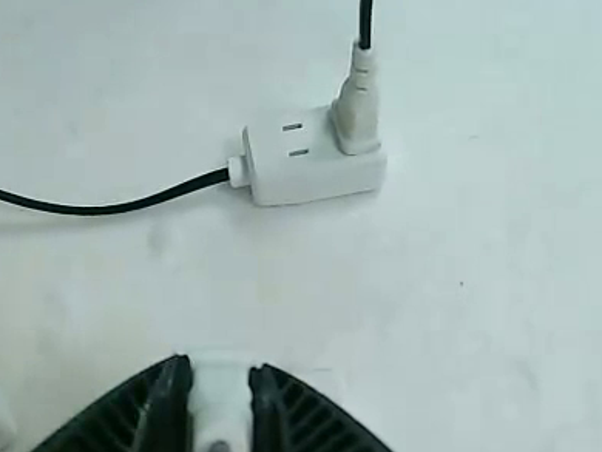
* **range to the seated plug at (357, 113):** 23.6 centimetres.
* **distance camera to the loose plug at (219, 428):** 11.5 centimetres.
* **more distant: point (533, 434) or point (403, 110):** Point (403, 110).
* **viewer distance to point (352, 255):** 25.1 centimetres.
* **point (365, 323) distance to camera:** 23.8 centimetres.
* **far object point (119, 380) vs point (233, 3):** Point (233, 3).
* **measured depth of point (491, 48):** 29.4 centimetres.
